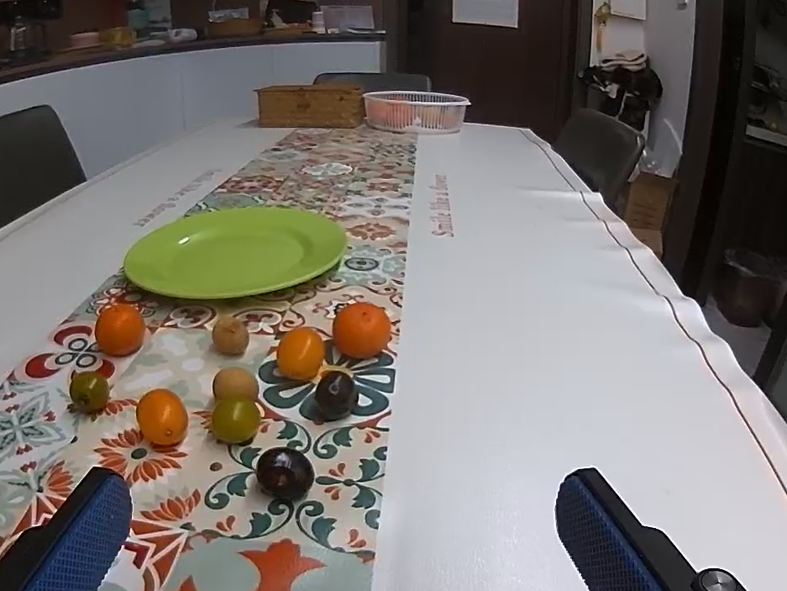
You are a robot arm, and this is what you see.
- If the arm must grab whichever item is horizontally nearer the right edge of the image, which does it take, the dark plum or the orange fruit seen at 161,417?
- the dark plum
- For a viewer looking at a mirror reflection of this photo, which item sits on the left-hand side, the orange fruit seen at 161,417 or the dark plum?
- the dark plum
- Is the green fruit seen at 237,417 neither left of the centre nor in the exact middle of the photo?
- no
